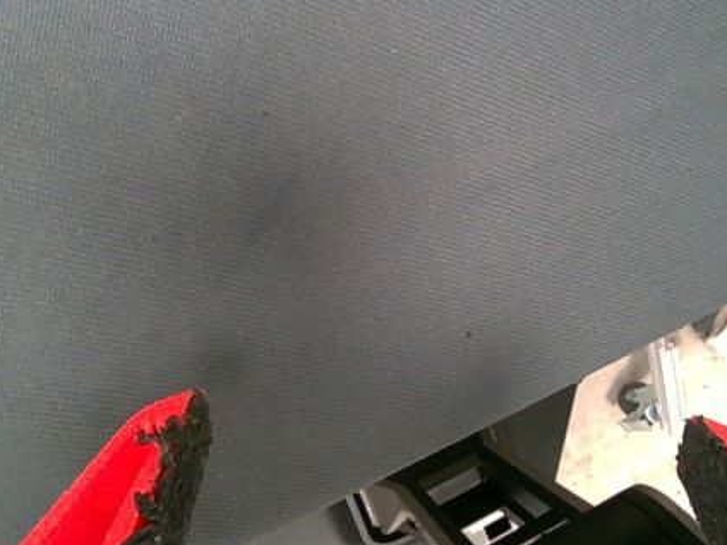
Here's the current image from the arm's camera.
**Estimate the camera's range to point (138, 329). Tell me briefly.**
The camera is 0.138 m from point (138, 329).

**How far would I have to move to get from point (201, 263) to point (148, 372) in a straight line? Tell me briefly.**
Around 0.026 m, point to point.

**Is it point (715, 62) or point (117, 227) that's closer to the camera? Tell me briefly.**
Point (117, 227) is the nearer one.

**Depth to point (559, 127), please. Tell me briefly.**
Roughly 0.156 m from the viewpoint.

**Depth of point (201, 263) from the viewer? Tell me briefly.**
I'd say 0.138 m.

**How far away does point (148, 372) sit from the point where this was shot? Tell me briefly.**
I'd say 0.141 m.

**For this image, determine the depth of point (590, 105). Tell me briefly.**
The depth is 0.157 m.

